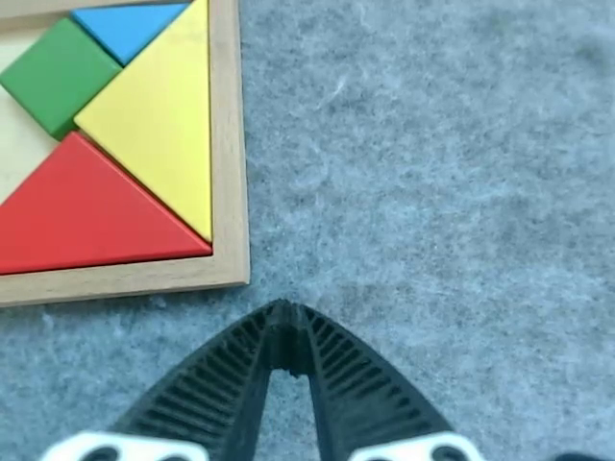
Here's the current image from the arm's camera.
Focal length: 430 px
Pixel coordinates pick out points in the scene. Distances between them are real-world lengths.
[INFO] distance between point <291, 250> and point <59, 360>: 8.3 centimetres.
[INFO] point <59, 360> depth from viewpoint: 14.0 centimetres.
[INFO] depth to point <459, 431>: 12.9 centimetres.
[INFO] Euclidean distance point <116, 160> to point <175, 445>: 10.3 centimetres.
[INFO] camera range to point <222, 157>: 14.5 centimetres.
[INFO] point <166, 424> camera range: 8.3 centimetres.
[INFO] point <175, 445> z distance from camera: 7.7 centimetres.
